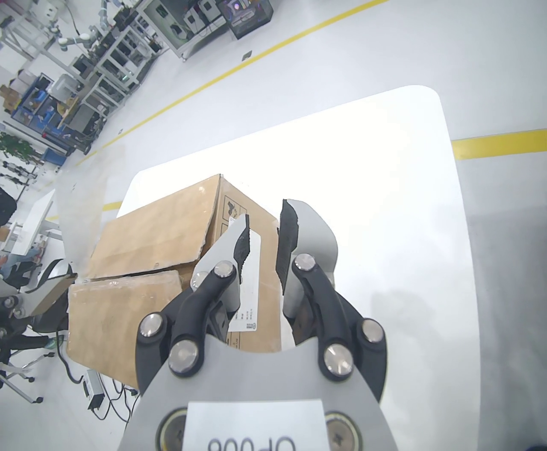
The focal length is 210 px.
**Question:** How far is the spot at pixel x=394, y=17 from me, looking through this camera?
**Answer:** 1228 millimetres.

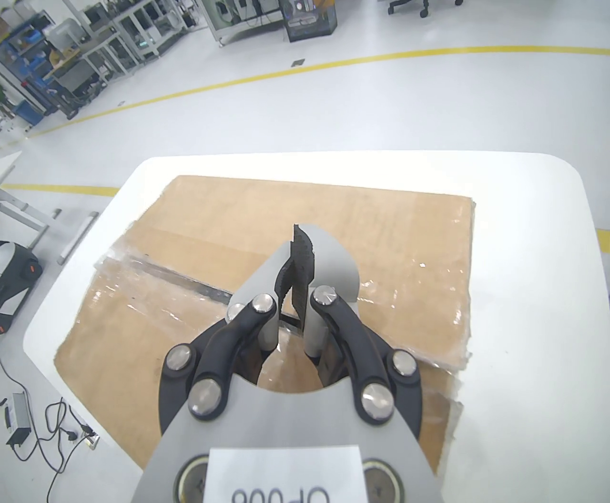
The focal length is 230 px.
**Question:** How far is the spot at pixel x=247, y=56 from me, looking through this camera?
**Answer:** 2367 millimetres.

